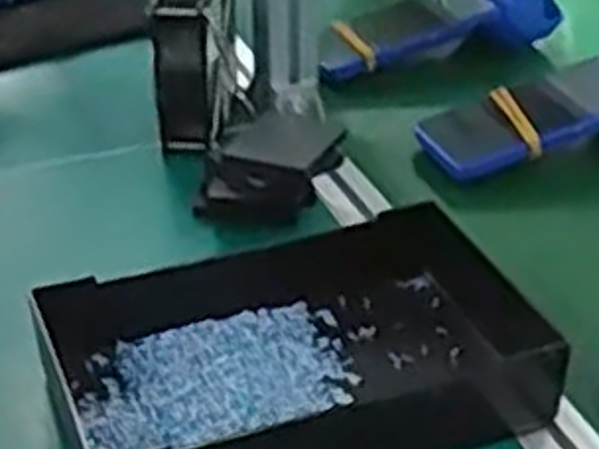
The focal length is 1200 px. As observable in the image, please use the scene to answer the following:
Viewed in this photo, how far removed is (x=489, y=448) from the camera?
62.8 cm

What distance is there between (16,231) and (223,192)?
0.149m

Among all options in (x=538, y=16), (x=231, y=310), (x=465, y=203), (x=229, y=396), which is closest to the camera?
(x=229, y=396)

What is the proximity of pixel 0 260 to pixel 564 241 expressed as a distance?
1.509ft

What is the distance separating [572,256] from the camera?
40.07 inches

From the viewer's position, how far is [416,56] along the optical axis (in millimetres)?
1063

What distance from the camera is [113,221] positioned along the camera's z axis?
33.50 inches

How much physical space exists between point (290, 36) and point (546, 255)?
276 millimetres

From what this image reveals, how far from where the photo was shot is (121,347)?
2.265ft

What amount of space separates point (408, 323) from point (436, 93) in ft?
1.347

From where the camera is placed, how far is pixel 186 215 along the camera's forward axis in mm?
854

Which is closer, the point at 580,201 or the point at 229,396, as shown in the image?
the point at 229,396

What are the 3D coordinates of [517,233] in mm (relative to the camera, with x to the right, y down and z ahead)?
(172, 8, 963)

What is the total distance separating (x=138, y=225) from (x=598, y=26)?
51.4cm

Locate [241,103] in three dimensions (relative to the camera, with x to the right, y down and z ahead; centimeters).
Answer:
(-4.8, -9.8, 99.5)

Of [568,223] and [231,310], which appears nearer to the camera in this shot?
[231,310]

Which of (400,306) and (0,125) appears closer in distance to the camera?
(400,306)

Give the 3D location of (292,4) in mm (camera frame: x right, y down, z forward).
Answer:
(-6, -164, 922)

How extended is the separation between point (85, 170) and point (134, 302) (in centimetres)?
24.3

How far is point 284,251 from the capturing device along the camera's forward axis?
717 mm

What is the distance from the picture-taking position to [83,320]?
0.682 meters

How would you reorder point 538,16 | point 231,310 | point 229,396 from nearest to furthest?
point 229,396
point 231,310
point 538,16

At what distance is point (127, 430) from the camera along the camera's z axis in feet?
2.084
